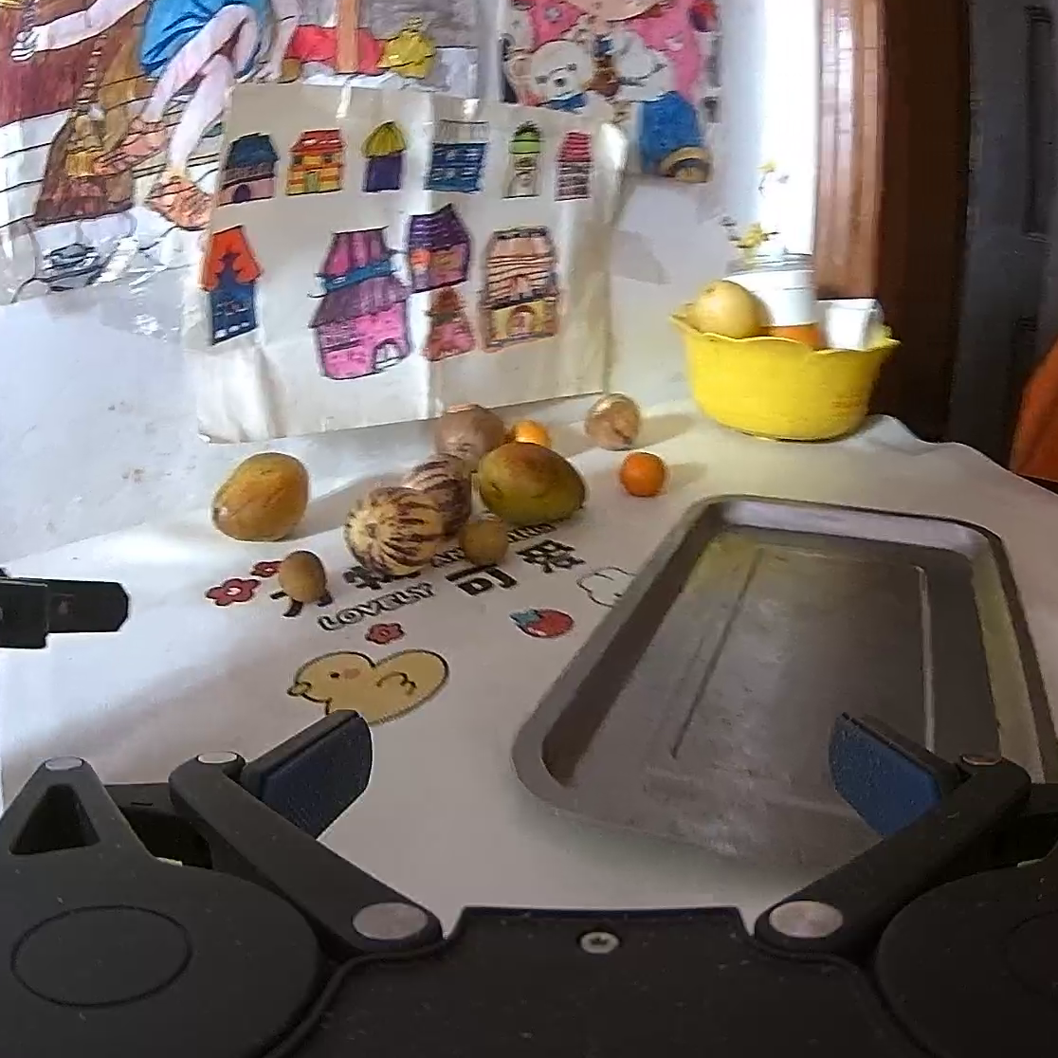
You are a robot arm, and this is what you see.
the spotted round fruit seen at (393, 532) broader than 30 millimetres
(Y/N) Y.
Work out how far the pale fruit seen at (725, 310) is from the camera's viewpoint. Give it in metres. 0.54 metres.
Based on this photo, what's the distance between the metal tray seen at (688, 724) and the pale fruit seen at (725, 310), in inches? 15 inches.
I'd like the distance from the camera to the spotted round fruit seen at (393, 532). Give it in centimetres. 36 centimetres.
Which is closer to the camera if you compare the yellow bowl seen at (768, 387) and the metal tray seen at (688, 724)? The metal tray.
